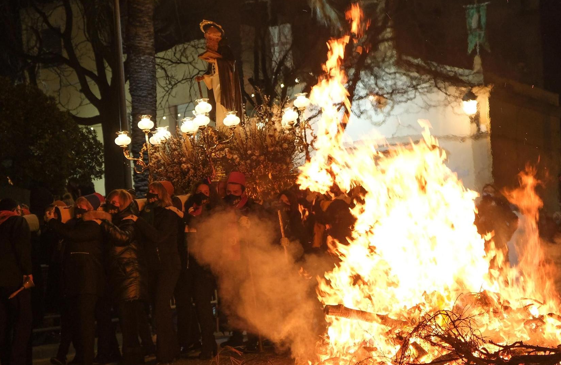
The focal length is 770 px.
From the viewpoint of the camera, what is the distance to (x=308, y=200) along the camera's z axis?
9875 mm

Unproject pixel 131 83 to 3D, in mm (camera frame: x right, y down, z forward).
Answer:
(-3526, -2341, 18468)

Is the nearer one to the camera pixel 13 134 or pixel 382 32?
pixel 13 134

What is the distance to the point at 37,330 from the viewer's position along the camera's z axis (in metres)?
9.80

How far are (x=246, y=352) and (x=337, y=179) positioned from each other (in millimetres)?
2308

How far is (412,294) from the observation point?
6.82m

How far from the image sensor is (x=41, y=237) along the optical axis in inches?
393

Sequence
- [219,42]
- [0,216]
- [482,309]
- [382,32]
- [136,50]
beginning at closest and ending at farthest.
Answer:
[482,309] < [0,216] < [219,42] < [136,50] < [382,32]

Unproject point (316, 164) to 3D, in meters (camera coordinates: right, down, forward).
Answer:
(0.47, -0.23, 10.16)

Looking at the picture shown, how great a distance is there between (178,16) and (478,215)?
43.2ft

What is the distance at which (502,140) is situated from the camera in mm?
27719

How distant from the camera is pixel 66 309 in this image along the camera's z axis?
893 centimetres

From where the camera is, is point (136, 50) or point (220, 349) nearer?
point (220, 349)

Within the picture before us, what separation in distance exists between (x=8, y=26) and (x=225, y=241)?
59.1ft

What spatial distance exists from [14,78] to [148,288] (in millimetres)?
17952

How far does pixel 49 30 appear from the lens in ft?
94.1

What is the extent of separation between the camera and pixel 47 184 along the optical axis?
17.7 m

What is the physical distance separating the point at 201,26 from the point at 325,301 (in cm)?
808

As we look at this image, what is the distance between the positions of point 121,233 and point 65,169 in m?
9.99

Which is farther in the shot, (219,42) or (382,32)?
(382,32)

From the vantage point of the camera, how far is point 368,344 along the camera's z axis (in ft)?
20.1

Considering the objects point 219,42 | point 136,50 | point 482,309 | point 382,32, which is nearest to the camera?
point 482,309

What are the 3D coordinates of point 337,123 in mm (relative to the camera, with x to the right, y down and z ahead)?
(744, -772, 10099)
